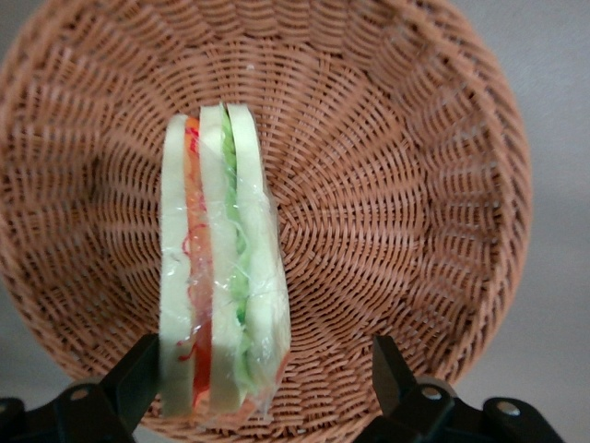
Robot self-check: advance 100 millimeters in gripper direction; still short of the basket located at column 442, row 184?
No.

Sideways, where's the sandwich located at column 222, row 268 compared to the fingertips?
19 millimeters to the left.

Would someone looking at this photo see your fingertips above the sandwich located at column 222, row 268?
No.

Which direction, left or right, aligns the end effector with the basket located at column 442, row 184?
Right.

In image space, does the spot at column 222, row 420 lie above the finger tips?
No.

